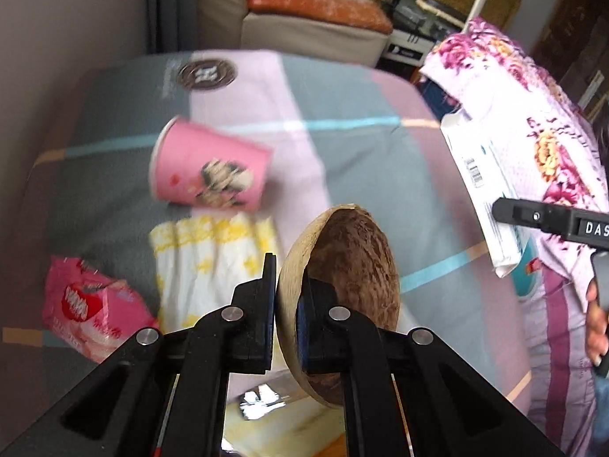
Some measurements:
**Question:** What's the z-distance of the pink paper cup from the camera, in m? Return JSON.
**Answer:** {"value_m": 0.194}

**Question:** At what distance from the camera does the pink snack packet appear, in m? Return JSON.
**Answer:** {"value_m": 0.138}

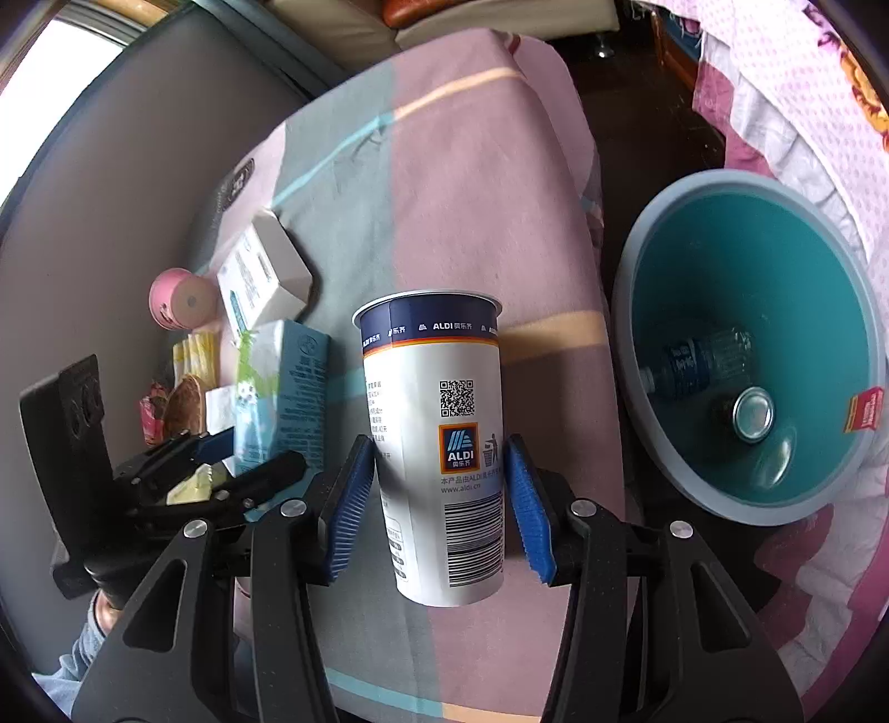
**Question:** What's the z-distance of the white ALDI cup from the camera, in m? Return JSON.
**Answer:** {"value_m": 0.105}

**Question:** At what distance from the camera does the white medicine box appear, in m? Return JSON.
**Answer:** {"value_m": 0.216}

